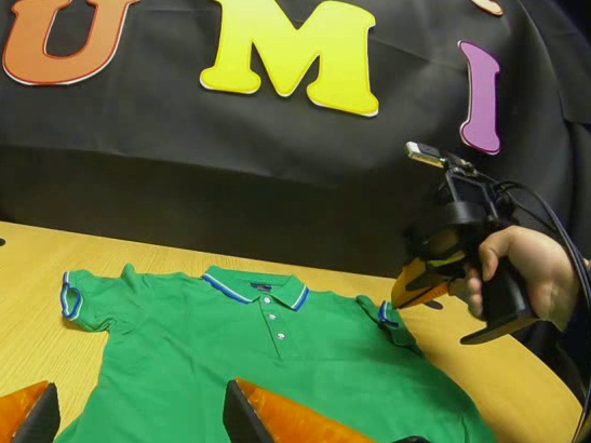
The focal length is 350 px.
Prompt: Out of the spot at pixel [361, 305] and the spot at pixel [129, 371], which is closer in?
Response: The spot at pixel [129, 371]

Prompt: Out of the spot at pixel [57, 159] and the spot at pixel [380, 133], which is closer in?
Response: The spot at pixel [57, 159]

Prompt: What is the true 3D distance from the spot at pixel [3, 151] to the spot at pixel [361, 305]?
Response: 0.719m

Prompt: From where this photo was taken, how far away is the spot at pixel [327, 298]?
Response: 0.524m

